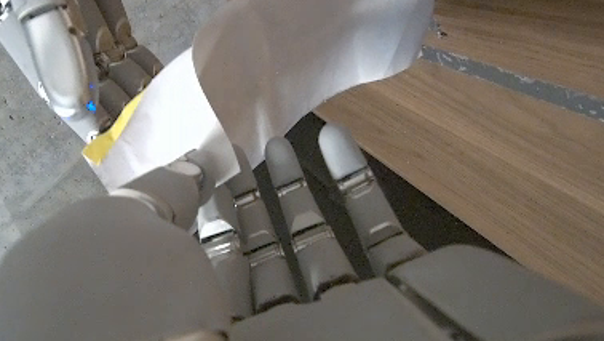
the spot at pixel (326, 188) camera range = 74 centimetres
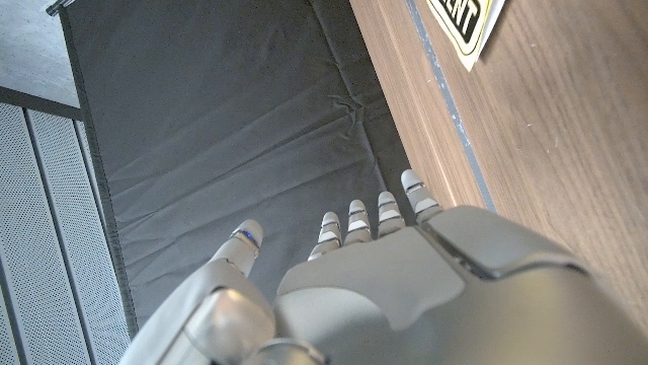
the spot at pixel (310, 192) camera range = 55 centimetres
